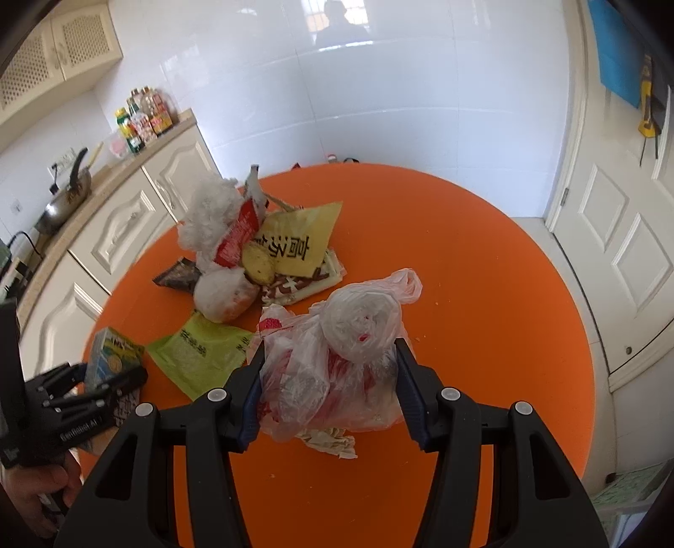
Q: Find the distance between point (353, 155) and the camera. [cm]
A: 105.4
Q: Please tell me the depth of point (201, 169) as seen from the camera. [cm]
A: 102.9
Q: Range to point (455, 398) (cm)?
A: 6.9
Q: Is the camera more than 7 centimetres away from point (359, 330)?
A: Yes.
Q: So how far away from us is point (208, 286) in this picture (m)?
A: 0.199
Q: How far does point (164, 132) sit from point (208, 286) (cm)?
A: 109.2
